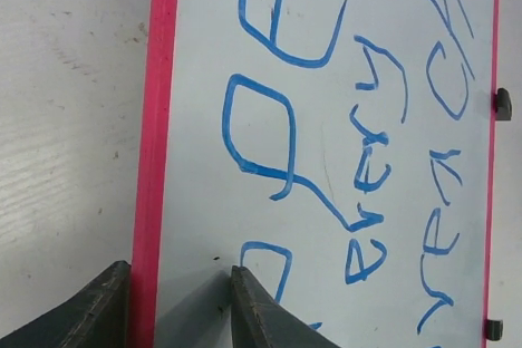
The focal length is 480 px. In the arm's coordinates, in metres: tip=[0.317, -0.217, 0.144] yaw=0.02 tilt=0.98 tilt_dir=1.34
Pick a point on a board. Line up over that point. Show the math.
Board: pixel (318, 115)
Where the gripper would land: (179, 276)
Gap right in the image: about 0.063 m
Gap up in the image: about 0.062 m
Image right, in the arm's axes = (cos(yaw), sin(yaw)) = (cos(0.02), sin(0.02)) = (1.000, 0.020)
Image up, in the arm's axes = (-sin(yaw), cos(yaw)) = (-0.020, 1.000)
Move = gap right * image right + gap up * image up = 0.063 * (1.000, 0.020) + 0.062 * (-0.020, 1.000) = (0.062, 0.063) m
Goal = tip + move = (0.317, -0.217) + (0.062, 0.063) = (0.379, -0.154) m
Distance to move = sqrt(0.062^2 + 0.063^2) = 0.088 m
Lined up before the move (within 0.02 m)? 0.088 >= 0.02, so no
